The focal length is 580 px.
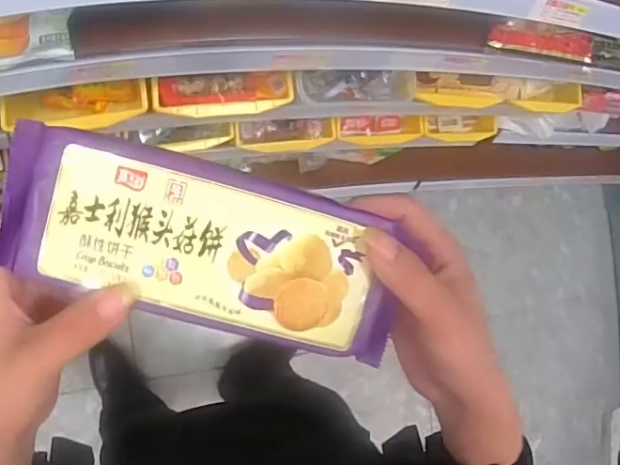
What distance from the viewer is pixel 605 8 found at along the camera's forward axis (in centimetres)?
54.0

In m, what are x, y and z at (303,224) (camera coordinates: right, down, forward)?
(-0.003, -0.004, 0.294)

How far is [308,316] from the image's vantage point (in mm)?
302

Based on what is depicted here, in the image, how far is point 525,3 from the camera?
50.8 cm

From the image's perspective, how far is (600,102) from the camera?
94.4 cm

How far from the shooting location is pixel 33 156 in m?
0.270

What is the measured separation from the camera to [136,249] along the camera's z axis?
0.280 metres

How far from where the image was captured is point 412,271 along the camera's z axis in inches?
11.74

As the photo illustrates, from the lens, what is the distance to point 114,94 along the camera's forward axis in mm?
675

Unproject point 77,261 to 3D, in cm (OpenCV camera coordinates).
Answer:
(-11.6, 1.3, 27.4)

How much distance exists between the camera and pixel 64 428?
1.244 meters
